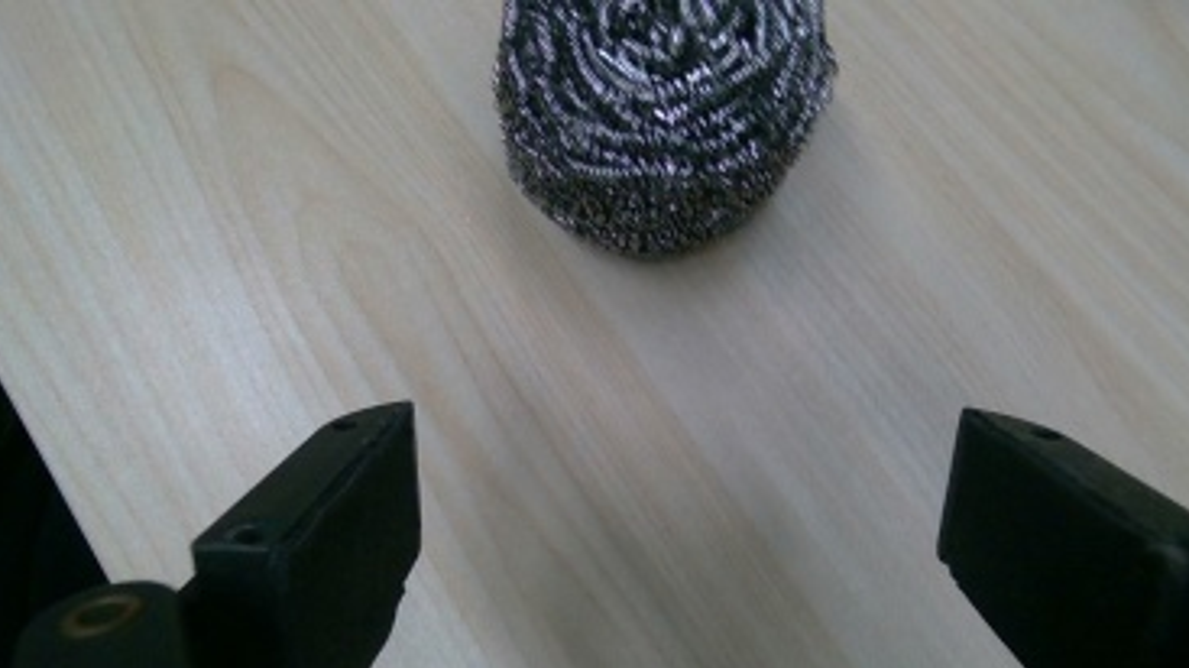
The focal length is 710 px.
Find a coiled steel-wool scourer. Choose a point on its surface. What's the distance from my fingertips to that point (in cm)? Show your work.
Where the fingertips would meet: pixel (666, 429), depth ≈ 11.2 cm
Coiled steel-wool scourer: pixel (665, 92), depth ≈ 11.0 cm
Ahead = object depth - fingertip depth = 11.0 - 11.2 = -0.2 cm
Right of the fingertips ≈ 0.0 cm
Down from the fingertips ≈ -5.3 cm
Total distance = sqrt(ahead^2 + right^2 + down^2) = sqrt((-0.2)^2 + 0.0^2 + (-5.3)^2) = 5.3 cm
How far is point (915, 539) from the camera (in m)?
0.136
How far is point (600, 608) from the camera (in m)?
0.134
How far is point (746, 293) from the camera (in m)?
0.145
